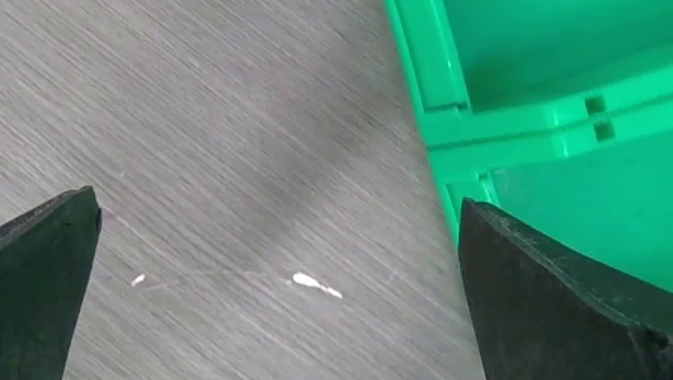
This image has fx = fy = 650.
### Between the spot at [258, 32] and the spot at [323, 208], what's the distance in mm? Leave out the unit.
92

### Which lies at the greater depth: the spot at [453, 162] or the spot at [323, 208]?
spot at [323, 208]

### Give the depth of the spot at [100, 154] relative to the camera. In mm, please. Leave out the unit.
318

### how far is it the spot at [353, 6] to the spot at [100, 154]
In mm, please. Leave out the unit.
145

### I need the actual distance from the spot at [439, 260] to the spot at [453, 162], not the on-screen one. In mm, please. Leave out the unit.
66

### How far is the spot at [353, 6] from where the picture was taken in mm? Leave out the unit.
308

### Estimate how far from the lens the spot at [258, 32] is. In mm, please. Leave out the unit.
310

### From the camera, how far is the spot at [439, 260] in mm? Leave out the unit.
326

